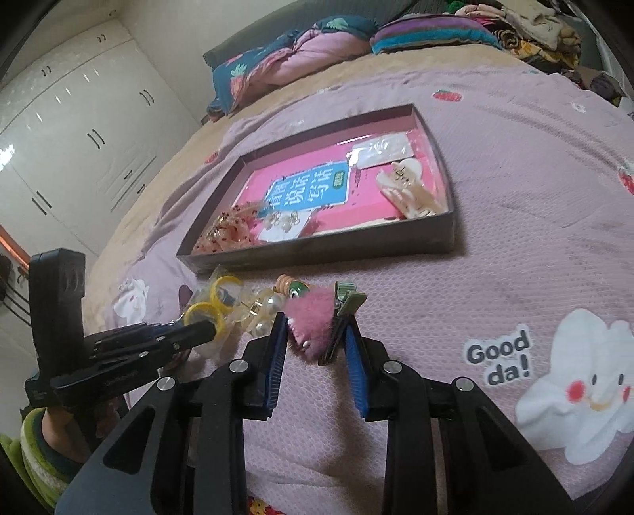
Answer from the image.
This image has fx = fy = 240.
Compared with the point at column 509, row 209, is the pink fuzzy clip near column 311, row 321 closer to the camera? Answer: Yes.
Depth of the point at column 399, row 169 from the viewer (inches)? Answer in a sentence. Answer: The camera sees the point at column 399, row 169 at a depth of 7.5 in.
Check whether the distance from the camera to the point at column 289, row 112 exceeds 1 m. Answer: No.
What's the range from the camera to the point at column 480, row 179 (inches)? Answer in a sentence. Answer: Seen from the camera, the point at column 480, row 179 lies at a depth of 7.3 in.
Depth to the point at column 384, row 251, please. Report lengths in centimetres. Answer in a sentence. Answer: Seen from the camera, the point at column 384, row 251 lies at a depth of 18.4 cm.
